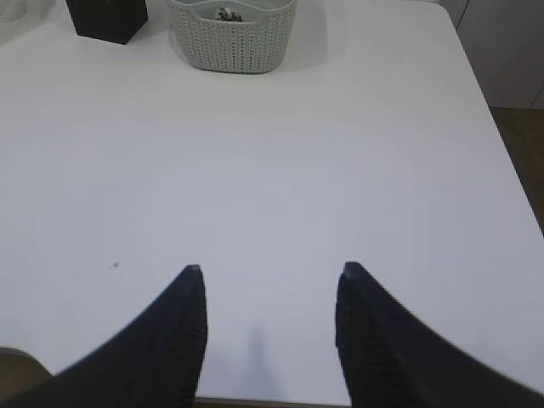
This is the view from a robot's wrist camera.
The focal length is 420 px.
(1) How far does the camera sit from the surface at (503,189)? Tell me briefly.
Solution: I'd say 16.8 inches.
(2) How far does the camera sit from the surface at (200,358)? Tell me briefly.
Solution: I'd say 4.3 inches.
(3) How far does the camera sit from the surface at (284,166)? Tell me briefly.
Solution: I'd say 17.1 inches.
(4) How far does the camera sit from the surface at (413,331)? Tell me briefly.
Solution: I'd say 3.2 inches.
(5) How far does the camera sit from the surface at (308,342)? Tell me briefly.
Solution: I'd say 12.7 inches.
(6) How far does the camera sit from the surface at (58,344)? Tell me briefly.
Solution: I'd say 12.4 inches.
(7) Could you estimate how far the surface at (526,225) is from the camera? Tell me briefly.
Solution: Close to 15.7 inches.
